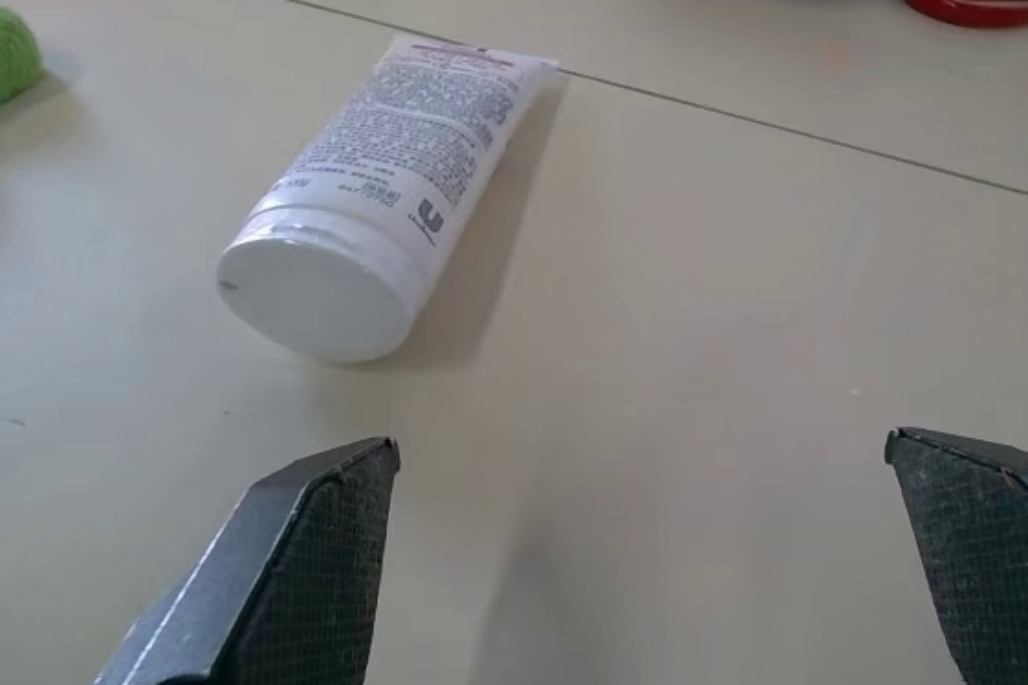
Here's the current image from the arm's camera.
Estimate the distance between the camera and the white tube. about 14.8 centimeters
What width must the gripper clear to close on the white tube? about 4.0 centimeters
